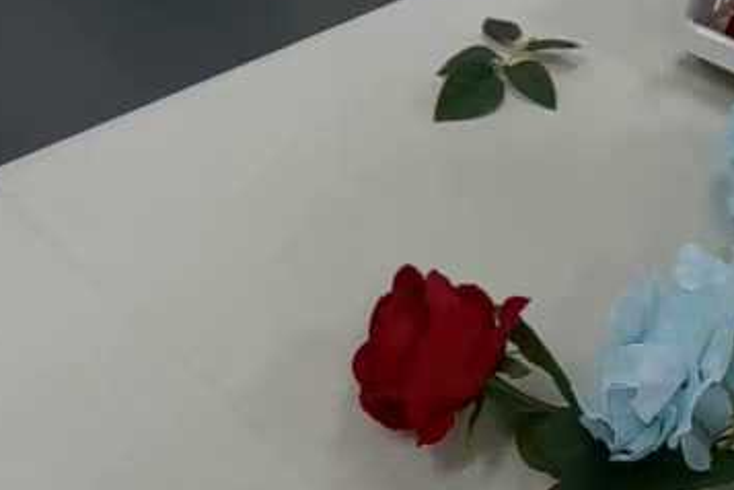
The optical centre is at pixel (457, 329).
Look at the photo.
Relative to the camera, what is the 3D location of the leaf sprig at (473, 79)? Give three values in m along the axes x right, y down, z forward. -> (0.012, -0.192, 0.619)
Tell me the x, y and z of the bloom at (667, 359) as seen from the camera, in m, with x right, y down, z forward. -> (0.088, 0.013, 0.342)
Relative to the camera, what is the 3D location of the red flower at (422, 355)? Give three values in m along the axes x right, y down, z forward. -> (-0.016, 0.012, 0.367)
